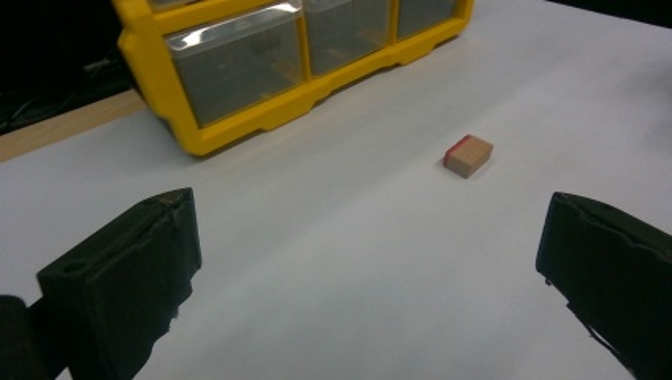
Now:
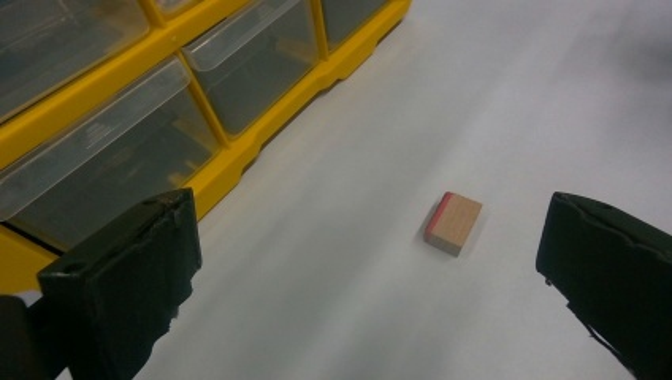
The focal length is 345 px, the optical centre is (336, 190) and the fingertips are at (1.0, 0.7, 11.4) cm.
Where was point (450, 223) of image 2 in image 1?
[466, 151]
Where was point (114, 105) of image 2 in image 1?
[255, 14]
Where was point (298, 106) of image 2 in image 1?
[364, 73]
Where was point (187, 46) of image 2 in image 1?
out of view
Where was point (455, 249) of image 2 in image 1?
[466, 168]
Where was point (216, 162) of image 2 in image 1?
[297, 89]
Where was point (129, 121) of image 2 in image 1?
[261, 25]
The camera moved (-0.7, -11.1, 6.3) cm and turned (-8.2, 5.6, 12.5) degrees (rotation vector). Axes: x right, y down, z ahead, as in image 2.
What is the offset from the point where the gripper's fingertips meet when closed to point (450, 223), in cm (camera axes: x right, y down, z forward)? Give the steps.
Same point in image 1: (466, 151)
Lens distortion: small
With the camera's turn undone = (466, 151) rotated by (8.2, -5.6, -12.5) degrees = (416, 78)
Disparity in y = 78 - 223 = -145 px
Pixels from centre = 78 - 190 = -112 px
Depth = (focal length * move down - pixels from centre * move ahead) / disparity = (345 * (-11.1) - (-112) * 6.3) / (-145) = (-3829.5 - (-705.6)) / (-145) = -3123.9 / (-145) = 21.5 cm
Right of the camera = (x - centre x) * depth / focal length = (450 - 336) * 21.5 / 345 = 7.1 cm
Down from the camera = (y - centre y) * depth / focal length = (223 - 190) * 21.5 / 345 = 2.1 cm
Offset = (right, down, depth) - fingertips = (7.1, 2.1, 21.5) - (1.0, 0.7, 11.4) = (6.1, 1.4, 10.1) cm
Between the fingers? no
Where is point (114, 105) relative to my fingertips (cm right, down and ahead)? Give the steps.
Same point in image 1: (255, 14)
Lens distortion: small
With the camera's turn undone = (255, 14) rotated by (8.2, -5.6, -12.5) degrees = (163, -32)
Disparity in y = -32 - 105 = -137 px
Pixels from centre = -32 - 190 = -222 px
Depth = (focal length * move down - pixels from centre * move ahead) / disparity = (345 * (-11.1) - (-222) * 6.3) / (-137) = (-3829.5 - (-1398.6)) / (-137) = -2430.9 / (-137) = 17.7 cm
Right of the camera = (x - centre x) * depth / focal length = (114 - 336) * 17.7 / 345 = -11.4 cm
Down from the camera = (y - centre y) * depth / focal length = (105 - 190) * 17.7 / 345 = -4.4 cm
Offset = (right, down, depth) - fingertips = (-11.4, -4.4, 17.7) - (1.0, 0.7, 11.4) = (-12.4, -5.1, 6.3) cm
Between the fingers? no
